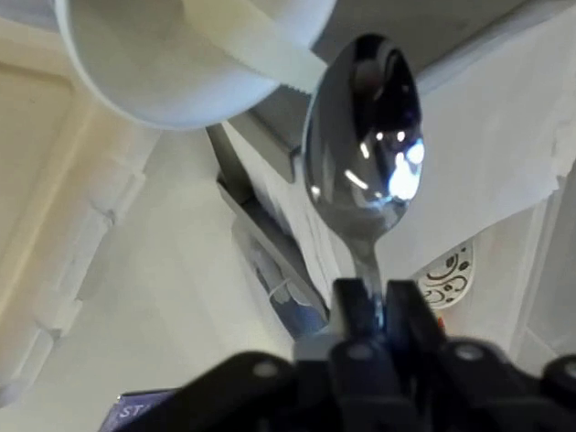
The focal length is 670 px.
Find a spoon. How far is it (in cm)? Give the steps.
Location: (363, 147)
Edge pixels: (302, 165), (417, 186)
Size in the image = √((417 - 302)² + (186 - 165)²) = 117 px
Physical size ≈ 3.2 cm
Distance from the camera = focal length · physical size / size in the image = 670 · 3.2 / 117 = 18.3 cm
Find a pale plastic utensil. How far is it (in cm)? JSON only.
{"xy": [221, 13], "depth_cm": 21.4}
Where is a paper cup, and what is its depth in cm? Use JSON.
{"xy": [152, 68], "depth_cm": 21.5}
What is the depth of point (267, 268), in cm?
43.2
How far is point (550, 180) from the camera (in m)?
0.349
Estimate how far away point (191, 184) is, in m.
0.400
